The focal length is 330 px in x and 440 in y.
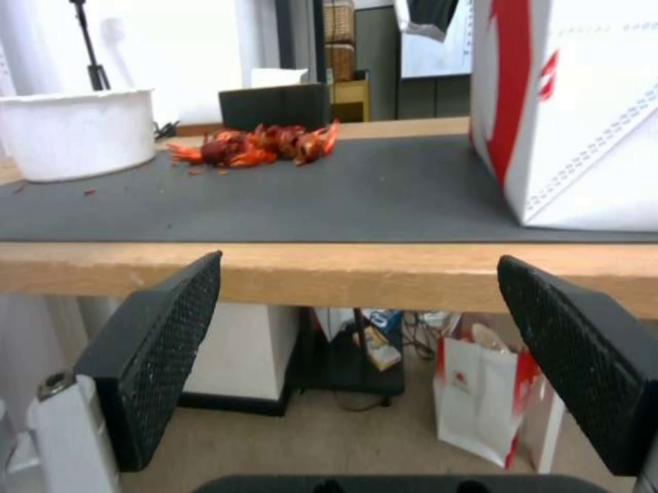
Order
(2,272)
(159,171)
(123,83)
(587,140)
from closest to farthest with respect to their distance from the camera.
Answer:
(587,140) < (2,272) < (159,171) < (123,83)

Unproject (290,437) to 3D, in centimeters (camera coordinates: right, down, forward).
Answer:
(-13.1, 47.8, 111.1)

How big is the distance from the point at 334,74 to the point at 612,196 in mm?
2382

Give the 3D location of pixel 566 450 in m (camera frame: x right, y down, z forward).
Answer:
(0.730, 0.464, 1.004)

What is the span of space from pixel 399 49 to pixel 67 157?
2.319 meters

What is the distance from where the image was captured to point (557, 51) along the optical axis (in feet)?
0.670

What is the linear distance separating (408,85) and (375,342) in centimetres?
191.2

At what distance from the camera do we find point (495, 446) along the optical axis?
97.0cm

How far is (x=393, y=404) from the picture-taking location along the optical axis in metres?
1.185

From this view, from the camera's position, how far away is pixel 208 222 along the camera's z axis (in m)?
0.301

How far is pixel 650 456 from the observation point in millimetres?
68

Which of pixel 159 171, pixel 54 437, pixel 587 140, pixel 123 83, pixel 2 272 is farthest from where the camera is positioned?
pixel 123 83

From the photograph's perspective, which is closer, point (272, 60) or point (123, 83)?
point (123, 83)

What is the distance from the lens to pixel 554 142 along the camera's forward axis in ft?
0.720

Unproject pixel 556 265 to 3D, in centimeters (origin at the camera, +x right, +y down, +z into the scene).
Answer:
(14.1, 0.7, 20.2)

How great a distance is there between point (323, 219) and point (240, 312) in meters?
0.871

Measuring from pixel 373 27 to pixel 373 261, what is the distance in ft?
8.859

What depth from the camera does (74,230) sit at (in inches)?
12.29

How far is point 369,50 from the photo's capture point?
2.620m

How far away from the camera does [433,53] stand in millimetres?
2319

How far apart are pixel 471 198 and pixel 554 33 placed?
0.401ft

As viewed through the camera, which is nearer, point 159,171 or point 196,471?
point 159,171

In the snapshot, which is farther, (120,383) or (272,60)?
(272,60)
